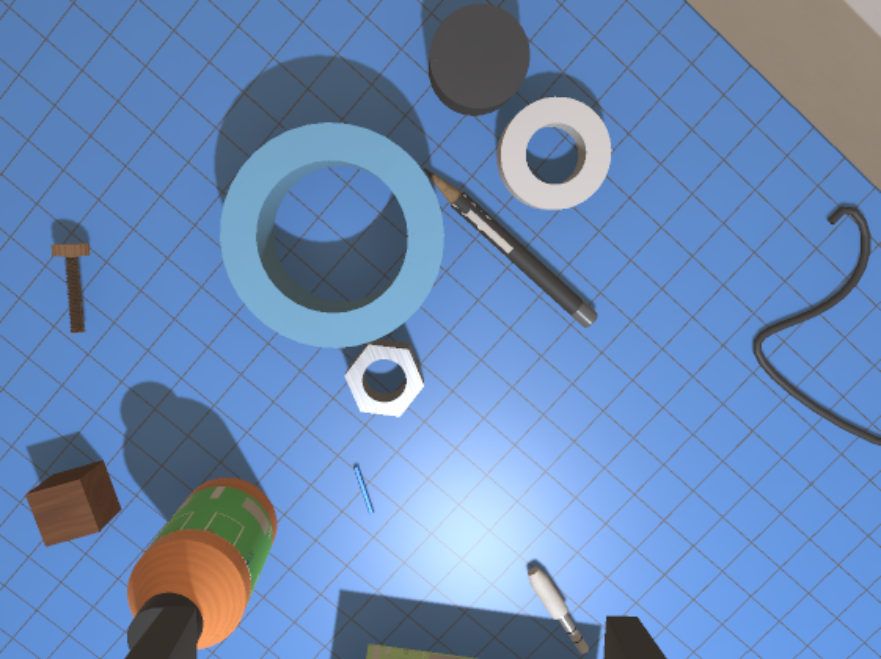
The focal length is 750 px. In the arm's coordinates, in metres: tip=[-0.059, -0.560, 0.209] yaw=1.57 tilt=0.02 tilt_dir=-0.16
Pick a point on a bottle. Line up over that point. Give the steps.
Bottle: pixel (204, 560)
Spot straight below the gripper: (408, 367)
Gap right in the image: about -0.095 m
Gap up in the image: about -0.081 m
Image right, in the arm's axes = (cos(yaw), sin(yaw)) = (cos(1.57), sin(1.57)) = (0.001, 1.000)
Image up, in the arm's axes = (-sin(yaw), cos(yaw)) = (-1.000, 0.001)
Move = gap right * image right + gap up * image up = -0.095 * (0.001, 1.000) + (-0.081) * (-1.000, 0.001) = (0.081, -0.095) m
Target = tip + move = (-0.059, -0.560) + (0.081, -0.095) = (0.022, -0.655) m
Length of the move = sqrt(0.081^2 + (-0.095)^2) = 0.125 m
Lined up before the move (within 0.02 m)? 0.125 >= 0.02, so no
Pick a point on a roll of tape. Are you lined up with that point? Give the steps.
Roll of tape: pixel (263, 259)
Spot straight below the gripper: (408, 367)
Gap right in the image: about -0.075 m
Gap up in the image: about 0.059 m
Image right, in the arm's axes = (cos(yaw), sin(yaw)) = (cos(1.57), sin(1.57)) = (0.001, 1.000)
Image up, in the arm's axes = (-sin(yaw), cos(yaw)) = (-1.000, 0.001)
Move = gap right * image right + gap up * image up = -0.075 * (0.001, 1.000) + 0.059 * (-1.000, 0.001) = (-0.059, -0.075) m
Target = tip + move = (-0.059, -0.560) + (-0.059, -0.075) = (-0.118, -0.635) m
Length of the move = sqrt((-0.059)^2 + (-0.075)^2) = 0.095 m
Lined up (within 0.02 m)? 0.095 >= 0.02, so no
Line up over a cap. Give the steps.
Cap: pixel (478, 58)
Spot straight below the gripper: (408, 367)
Gap right in the image: about 0.032 m
Gap up in the image: about 0.161 m
Image right, in the arm's axes = (cos(yaw), sin(yaw)) = (cos(1.57), sin(1.57)) = (0.001, 1.000)
Image up, in the arm's axes = (-sin(yaw), cos(yaw)) = (-1.000, 0.001)
Move = gap right * image right + gap up * image up = 0.032 * (0.001, 1.000) + 0.161 * (-1.000, 0.001) = (-0.161, 0.032) m
Target = tip + move = (-0.059, -0.560) + (-0.161, 0.032) = (-0.220, -0.528) m
Length of the move = sqrt((-0.161)^2 + 0.032^2) = 0.164 m
Lined up before the move (within 0.02 m)? 0.164 >= 0.02, so no
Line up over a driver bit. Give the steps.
Driver bit: pixel (363, 490)
Spot straight below the gripper: (408, 367)
Gap right in the image: about -0.025 m
Gap up in the image: about -0.079 m
Image right, in the arm's axes = (cos(yaw), sin(yaw)) = (cos(1.57), sin(1.57)) = (0.001, 1.000)
Image up, in the arm's axes = (-sin(yaw), cos(yaw)) = (-1.000, 0.001)
Move = gap right * image right + gap up * image up = -0.025 * (0.001, 1.000) + (-0.079) * (-1.000, 0.001) = (0.079, -0.025) m
Target = tip + move = (-0.059, -0.560) + (0.079, -0.025) = (0.020, -0.585) m
Length of the move = sqrt(0.079^2 + (-0.025)^2) = 0.083 m
Lined up before the move (within 0.02 m)? 0.083 >= 0.02, so no
